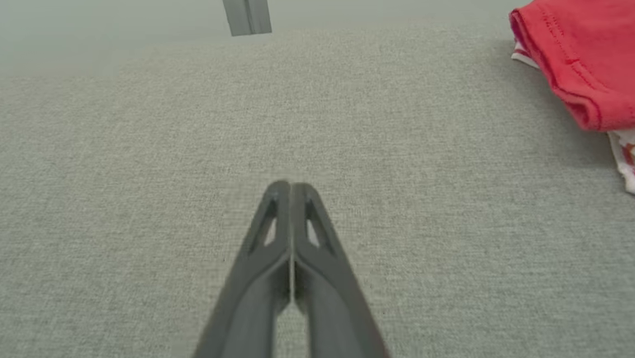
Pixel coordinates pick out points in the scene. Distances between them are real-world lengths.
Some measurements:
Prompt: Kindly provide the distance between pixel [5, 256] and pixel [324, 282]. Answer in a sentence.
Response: Pixel [324, 282] lies at a distance from pixel [5, 256] of about 0.222 m.

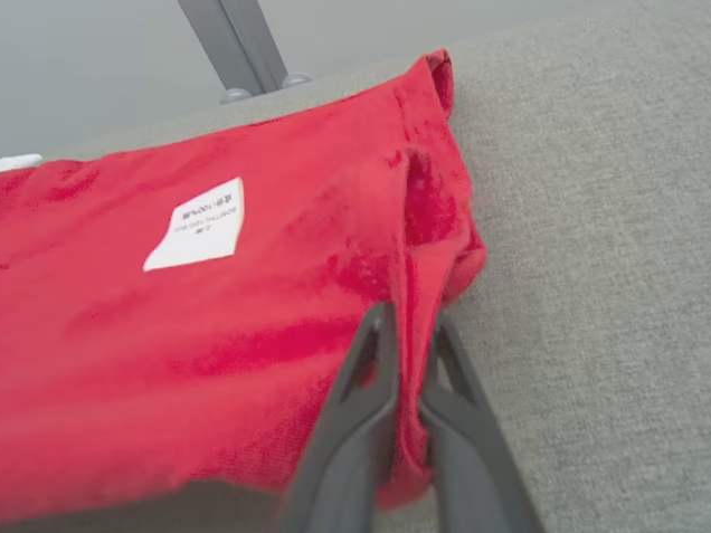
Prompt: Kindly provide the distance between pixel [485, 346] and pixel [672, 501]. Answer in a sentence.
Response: Pixel [672, 501] lies at a distance from pixel [485, 346] of about 0.061 m.

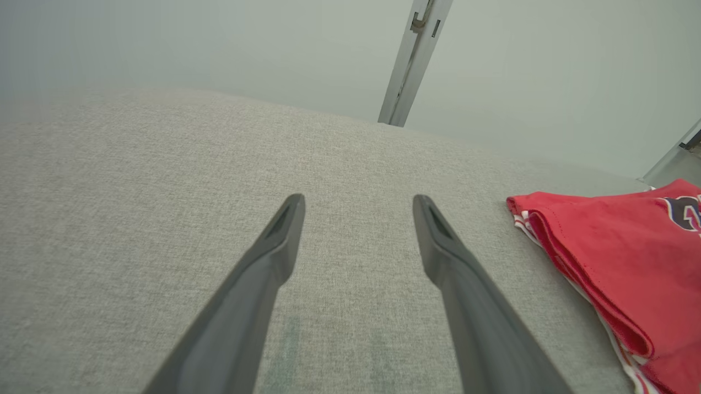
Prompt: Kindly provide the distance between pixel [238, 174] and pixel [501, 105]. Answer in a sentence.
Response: Pixel [501, 105] lies at a distance from pixel [238, 174] of about 0.726 m.

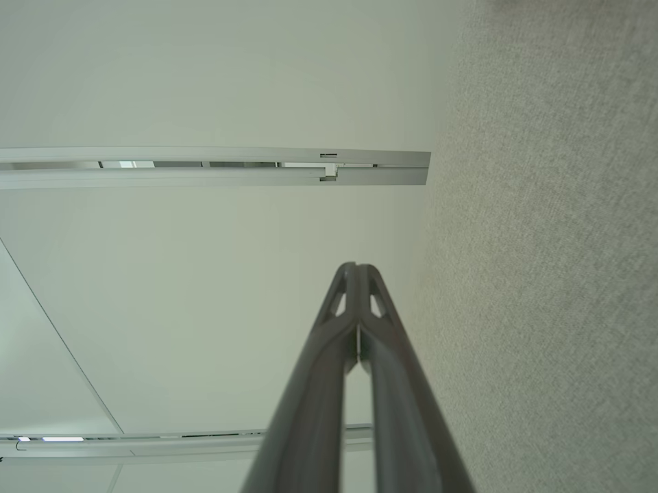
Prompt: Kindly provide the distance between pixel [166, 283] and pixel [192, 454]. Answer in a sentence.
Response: Pixel [192, 454] lies at a distance from pixel [166, 283] of about 0.685 m.

